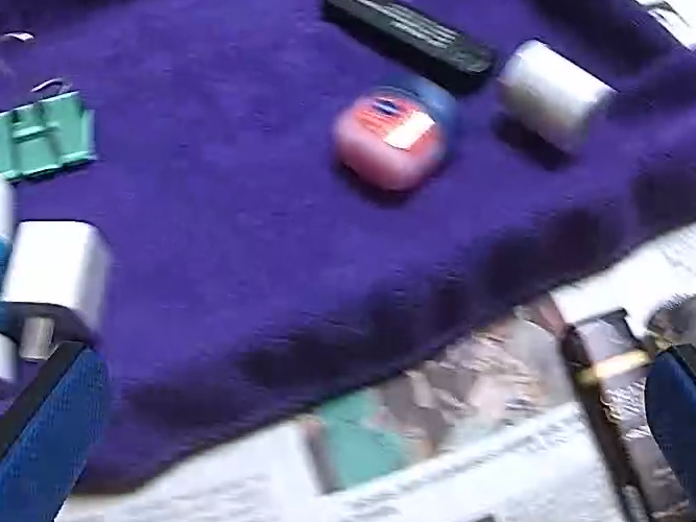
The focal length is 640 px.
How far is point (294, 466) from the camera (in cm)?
16.4
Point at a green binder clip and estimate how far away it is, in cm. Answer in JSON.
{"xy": [38, 138], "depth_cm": 21.8}
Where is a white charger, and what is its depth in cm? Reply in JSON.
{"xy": [57, 270], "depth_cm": 16.9}
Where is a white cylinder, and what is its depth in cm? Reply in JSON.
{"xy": [549, 90], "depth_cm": 21.2}
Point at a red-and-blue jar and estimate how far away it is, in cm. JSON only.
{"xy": [393, 135], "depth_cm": 20.8}
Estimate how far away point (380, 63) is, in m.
0.25
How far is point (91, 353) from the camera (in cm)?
10.3
